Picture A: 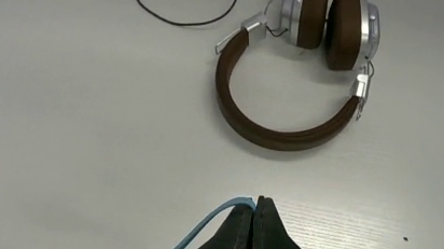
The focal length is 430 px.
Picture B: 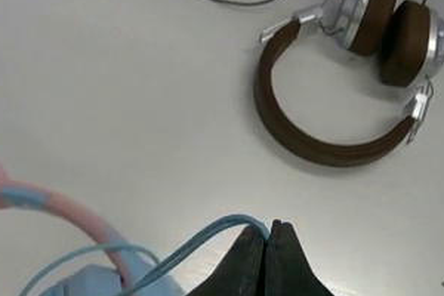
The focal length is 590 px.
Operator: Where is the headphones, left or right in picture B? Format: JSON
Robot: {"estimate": "right"}
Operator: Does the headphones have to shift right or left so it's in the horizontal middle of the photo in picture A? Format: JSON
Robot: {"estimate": "left"}
